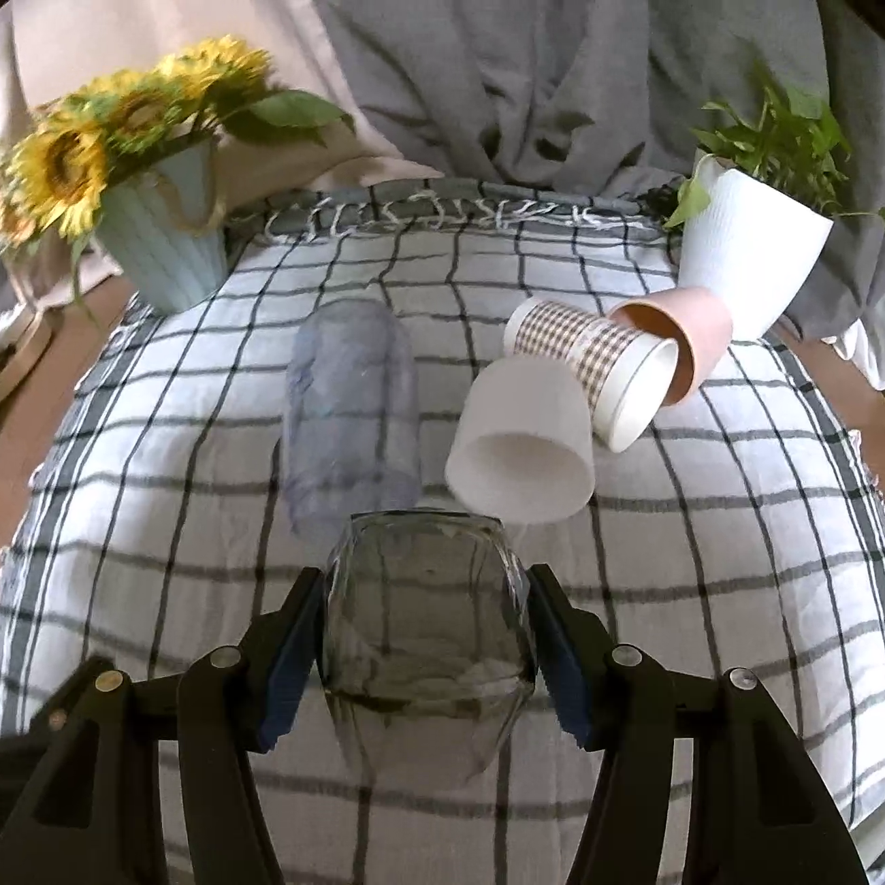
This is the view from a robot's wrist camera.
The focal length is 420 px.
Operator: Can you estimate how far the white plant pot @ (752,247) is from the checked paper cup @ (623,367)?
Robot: 204 millimetres
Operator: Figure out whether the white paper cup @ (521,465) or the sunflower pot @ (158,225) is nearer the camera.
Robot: the white paper cup
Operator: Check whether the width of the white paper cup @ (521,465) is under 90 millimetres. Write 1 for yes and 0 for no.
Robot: 1
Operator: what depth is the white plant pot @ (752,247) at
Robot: 219 millimetres
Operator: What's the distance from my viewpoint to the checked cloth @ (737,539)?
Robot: 191 millimetres
